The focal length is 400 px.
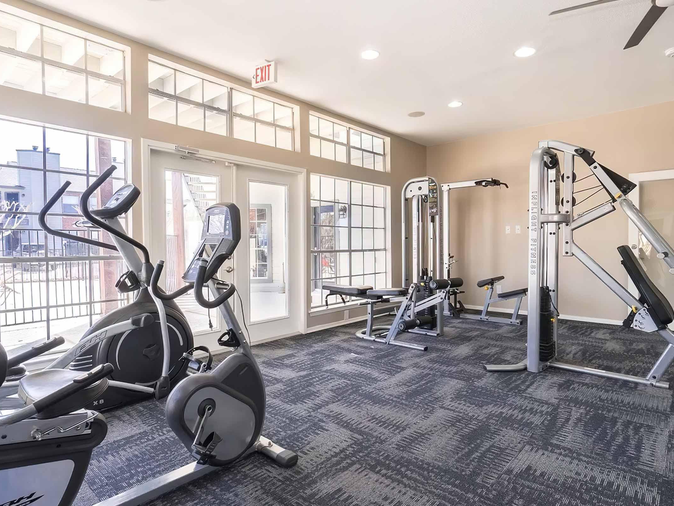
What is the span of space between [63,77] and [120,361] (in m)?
2.28

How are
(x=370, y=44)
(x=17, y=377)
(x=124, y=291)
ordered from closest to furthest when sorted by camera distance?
(x=17, y=377), (x=124, y=291), (x=370, y=44)

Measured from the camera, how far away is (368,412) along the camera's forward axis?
263 centimetres

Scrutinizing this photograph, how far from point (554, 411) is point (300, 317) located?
3.06 meters

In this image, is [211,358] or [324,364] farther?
[324,364]

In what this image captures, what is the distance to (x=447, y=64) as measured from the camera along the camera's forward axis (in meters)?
3.79

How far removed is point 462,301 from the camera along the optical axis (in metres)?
6.61

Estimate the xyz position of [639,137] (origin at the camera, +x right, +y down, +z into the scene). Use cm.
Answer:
(392, -150, 499)

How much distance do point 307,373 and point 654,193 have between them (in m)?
4.93

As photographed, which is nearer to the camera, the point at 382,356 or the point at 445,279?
the point at 382,356

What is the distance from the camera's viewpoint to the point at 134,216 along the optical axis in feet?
11.3

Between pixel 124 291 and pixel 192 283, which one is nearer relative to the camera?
pixel 192 283

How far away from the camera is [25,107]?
2.91 meters

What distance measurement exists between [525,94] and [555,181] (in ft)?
5.63

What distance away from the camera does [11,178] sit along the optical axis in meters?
2.94

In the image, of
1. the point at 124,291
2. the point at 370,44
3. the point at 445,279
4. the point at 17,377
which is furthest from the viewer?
the point at 445,279

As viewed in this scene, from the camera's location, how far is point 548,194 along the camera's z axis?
3.40 m

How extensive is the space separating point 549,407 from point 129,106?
159 inches

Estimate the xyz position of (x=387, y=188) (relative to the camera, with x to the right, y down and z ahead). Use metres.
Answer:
(0.81, -1.03, 6.30)

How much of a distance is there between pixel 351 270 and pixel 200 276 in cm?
406

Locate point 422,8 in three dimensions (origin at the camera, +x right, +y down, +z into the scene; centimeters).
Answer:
(62, -177, 285)

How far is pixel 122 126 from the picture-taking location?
11.1ft

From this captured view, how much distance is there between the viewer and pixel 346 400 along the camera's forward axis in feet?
9.31
